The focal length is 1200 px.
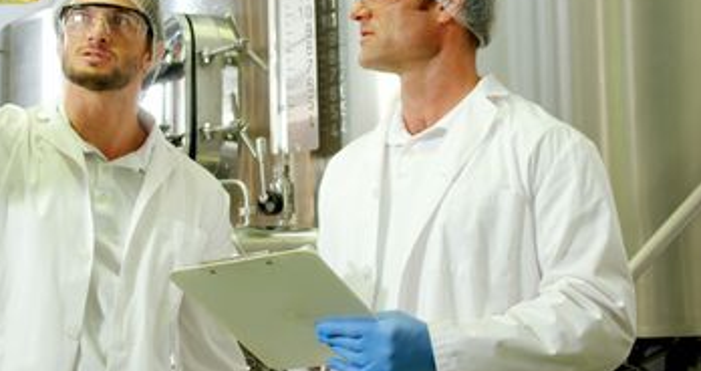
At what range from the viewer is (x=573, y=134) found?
153 cm

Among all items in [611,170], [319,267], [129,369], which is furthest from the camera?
[611,170]

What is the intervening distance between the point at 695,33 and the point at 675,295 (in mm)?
532

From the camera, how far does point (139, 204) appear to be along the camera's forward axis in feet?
5.77

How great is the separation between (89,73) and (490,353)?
30.2 inches

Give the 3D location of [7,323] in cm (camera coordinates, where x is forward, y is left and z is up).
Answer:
(165, 47, -19)

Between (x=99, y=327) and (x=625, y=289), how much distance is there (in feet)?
2.40

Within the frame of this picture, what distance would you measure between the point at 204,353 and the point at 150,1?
1.83 feet

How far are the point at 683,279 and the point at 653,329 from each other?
0.12 meters

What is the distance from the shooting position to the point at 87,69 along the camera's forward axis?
1780 millimetres

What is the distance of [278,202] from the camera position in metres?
2.66

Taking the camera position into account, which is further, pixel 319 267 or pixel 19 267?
pixel 19 267

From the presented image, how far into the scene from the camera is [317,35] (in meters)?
2.63

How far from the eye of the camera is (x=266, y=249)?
248 centimetres

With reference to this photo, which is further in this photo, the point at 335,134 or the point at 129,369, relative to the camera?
the point at 335,134

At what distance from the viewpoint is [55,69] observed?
4.11m

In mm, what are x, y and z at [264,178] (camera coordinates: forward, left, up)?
(2758, 196, 16)

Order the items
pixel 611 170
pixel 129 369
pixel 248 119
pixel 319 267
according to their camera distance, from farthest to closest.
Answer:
pixel 248 119 → pixel 611 170 → pixel 129 369 → pixel 319 267

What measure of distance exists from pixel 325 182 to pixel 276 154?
102cm

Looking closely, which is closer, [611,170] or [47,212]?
[47,212]

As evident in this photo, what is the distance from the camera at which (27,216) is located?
169 cm

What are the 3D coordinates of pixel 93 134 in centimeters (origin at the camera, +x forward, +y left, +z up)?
(181, 39, 8)

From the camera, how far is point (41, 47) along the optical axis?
416cm
